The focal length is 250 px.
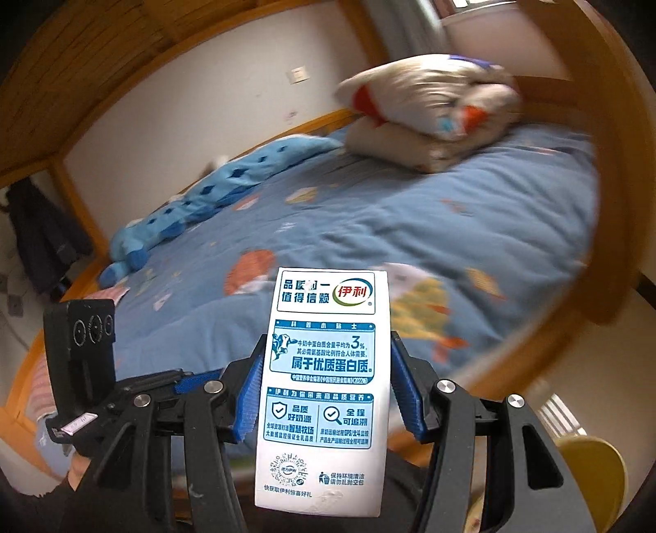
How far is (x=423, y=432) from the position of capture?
0.198 ft

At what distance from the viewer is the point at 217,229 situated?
90.0 centimetres

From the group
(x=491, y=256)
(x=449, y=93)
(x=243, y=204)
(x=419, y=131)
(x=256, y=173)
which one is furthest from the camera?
(x=256, y=173)

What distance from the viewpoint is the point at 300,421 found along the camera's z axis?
0.279 feet

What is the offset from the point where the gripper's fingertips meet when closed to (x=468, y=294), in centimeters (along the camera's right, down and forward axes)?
(16.3, -1.5, 13.0)

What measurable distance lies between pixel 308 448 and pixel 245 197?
116.1 cm

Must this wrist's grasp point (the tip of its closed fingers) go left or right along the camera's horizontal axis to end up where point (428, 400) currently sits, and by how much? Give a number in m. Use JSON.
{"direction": "right", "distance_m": 0.032}

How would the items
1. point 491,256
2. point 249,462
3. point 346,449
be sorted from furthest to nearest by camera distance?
point 491,256
point 249,462
point 346,449

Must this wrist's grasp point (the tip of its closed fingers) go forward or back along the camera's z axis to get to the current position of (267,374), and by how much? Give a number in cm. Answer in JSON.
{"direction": "back", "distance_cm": 3.3}

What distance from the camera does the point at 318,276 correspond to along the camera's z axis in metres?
0.113

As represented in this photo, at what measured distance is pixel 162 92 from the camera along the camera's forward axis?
34.45 inches

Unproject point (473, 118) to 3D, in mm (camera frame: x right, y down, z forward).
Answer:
(359, -382, 447)

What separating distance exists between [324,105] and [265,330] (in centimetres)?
134.7

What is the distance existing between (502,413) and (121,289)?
48.83 inches

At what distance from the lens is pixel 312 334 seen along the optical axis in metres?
0.099

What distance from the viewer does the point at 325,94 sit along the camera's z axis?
116.2cm

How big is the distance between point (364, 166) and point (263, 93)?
0.831 metres

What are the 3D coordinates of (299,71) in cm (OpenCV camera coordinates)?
(-14.9, -113.0, 105.5)

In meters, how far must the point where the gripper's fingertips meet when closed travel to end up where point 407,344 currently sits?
0.153

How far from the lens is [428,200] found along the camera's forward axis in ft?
1.358

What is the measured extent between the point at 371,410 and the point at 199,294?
0.546 meters

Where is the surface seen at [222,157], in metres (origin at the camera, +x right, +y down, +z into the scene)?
(-0.546, -0.619, 1.133)

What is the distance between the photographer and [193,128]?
105.5cm

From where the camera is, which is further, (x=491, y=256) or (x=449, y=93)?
(x=449, y=93)

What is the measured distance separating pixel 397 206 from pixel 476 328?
0.277 m

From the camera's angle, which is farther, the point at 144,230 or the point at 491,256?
the point at 144,230

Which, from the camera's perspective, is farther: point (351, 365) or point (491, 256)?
point (491, 256)
